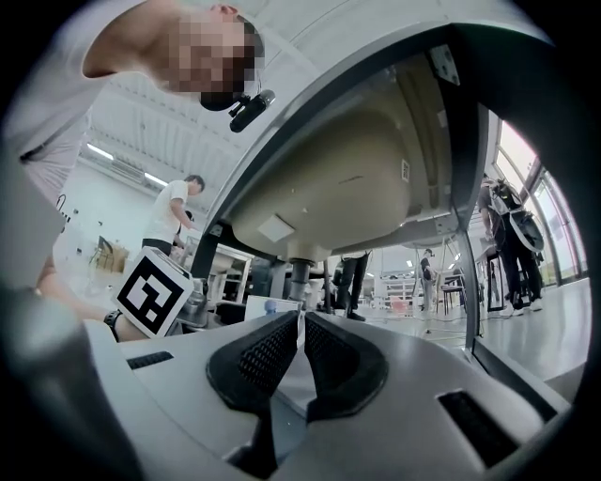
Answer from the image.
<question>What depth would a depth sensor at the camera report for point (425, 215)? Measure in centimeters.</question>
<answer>approximately 30 cm</answer>
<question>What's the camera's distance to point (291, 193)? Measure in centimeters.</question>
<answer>approximately 21 cm</answer>
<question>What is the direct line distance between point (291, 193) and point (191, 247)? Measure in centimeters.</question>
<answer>approximately 89 cm</answer>
